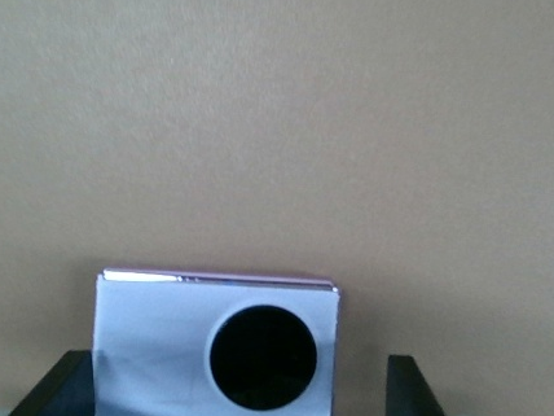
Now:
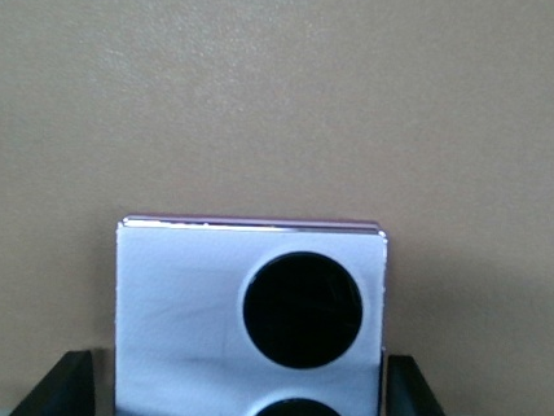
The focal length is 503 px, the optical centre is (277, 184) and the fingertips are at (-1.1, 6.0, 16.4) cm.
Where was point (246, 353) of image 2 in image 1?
[211, 396]
